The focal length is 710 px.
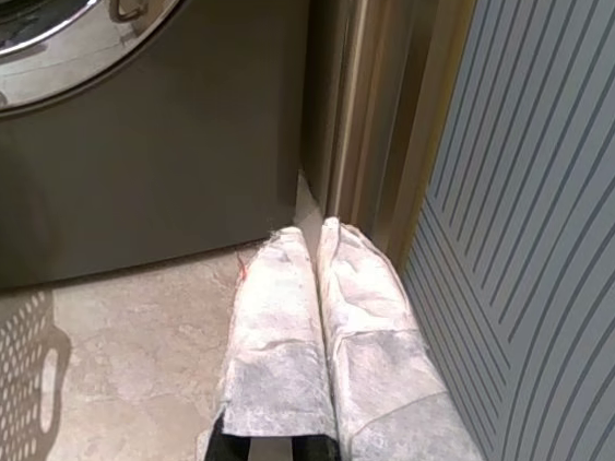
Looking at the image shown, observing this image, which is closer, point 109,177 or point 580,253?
point 580,253

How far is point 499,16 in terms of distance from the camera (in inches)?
12.74

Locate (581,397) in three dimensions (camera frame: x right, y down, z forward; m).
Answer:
(0.114, 0.070, 0.298)

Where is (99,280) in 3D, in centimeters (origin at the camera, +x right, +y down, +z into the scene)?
(-27.4, 6.6, 89.7)

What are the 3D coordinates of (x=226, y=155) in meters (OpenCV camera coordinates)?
(-0.096, -0.084, 0.806)

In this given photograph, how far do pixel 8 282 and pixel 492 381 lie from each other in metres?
0.671

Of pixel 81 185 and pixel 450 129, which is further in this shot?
pixel 81 185

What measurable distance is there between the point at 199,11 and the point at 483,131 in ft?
1.320

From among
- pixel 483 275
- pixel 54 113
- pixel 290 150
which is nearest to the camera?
pixel 483 275

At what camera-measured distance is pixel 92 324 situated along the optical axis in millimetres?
852

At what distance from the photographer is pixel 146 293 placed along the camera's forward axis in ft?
2.918

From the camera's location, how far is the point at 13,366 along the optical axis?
0.807 meters

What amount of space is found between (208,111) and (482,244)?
458 mm

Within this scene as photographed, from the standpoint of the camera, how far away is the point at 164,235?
865mm

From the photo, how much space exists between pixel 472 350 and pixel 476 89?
140 mm

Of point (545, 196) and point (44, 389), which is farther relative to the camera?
point (44, 389)

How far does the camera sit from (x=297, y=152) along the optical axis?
33.81 inches

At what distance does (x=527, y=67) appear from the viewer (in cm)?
30.9

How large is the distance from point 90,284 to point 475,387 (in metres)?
0.626

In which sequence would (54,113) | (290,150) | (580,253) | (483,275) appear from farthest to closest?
1. (290,150)
2. (54,113)
3. (483,275)
4. (580,253)

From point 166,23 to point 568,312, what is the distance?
1.608 feet

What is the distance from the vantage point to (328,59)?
0.766m

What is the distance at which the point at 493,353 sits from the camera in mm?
367
